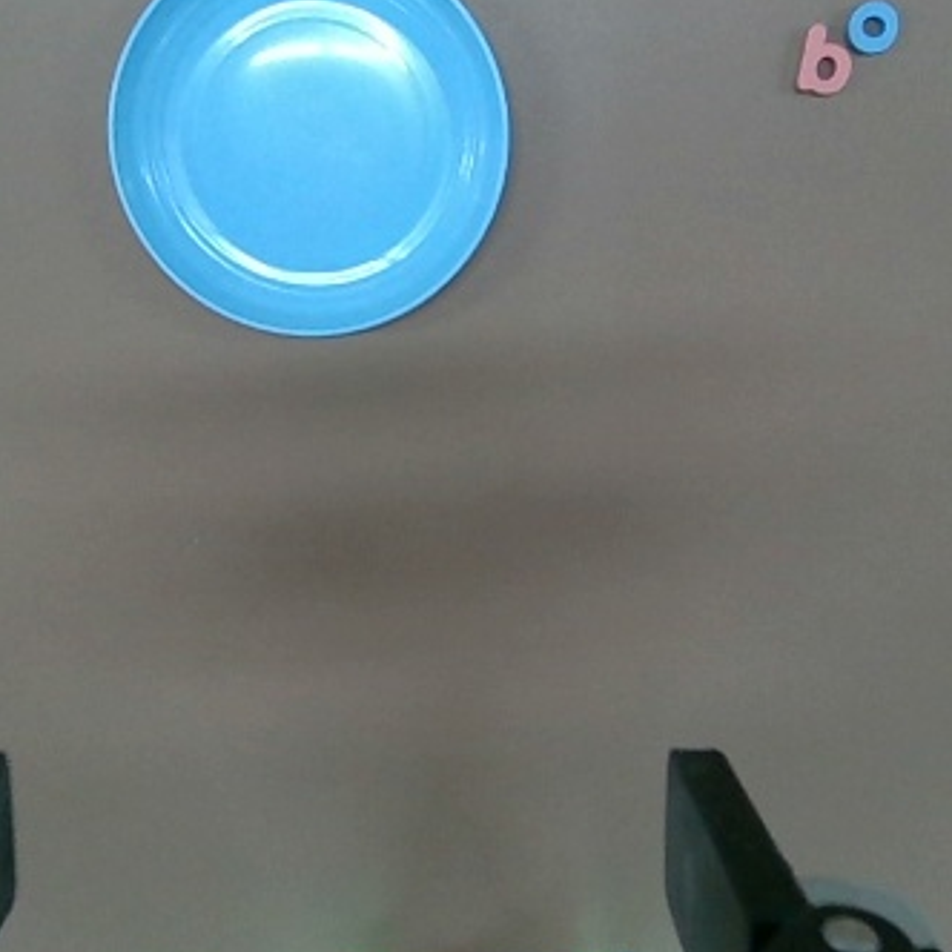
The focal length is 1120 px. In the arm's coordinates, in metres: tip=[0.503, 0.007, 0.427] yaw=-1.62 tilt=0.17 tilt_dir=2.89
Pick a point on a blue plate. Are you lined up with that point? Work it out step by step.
Blue plate: at (311, 133)
Spot straight below the gripper: (420, 268)
Gap right in the picture ~ -0.054 m
Gap up in the picture ~ 0.068 m
Picture right, in the arm's axes = (cos(yaw), sin(yaw)) = (cos(-1.62), sin(-1.62)) = (-0.049, -0.999)
Picture up, in the arm's axes = (-sin(yaw), cos(yaw)) = (0.999, -0.049)
Move = gap right * picture right + gap up * picture up = -0.054 * (-0.049, -0.999) + 0.068 * (0.999, -0.049) = (0.071, 0.051) m
New position = tip + move = (0.503, 0.007) + (0.071, 0.051) = (0.574, 0.058) m
Distance to move = sqrt(0.071**2 + 0.051**2) = 0.087 m
Lined up (within 0.02 m)? 0.087 >= 0.02, so no
